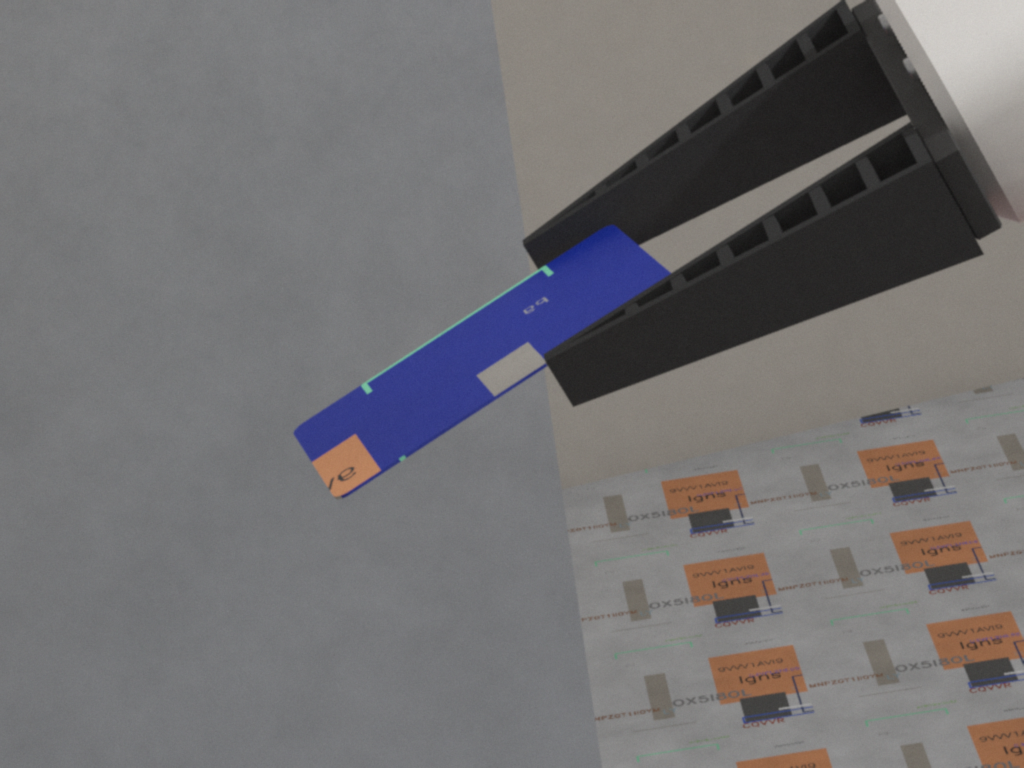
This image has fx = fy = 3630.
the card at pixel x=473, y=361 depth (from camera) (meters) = 0.79
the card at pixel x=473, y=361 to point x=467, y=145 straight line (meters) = 1.30
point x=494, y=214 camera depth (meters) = 2.10
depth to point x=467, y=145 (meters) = 2.08
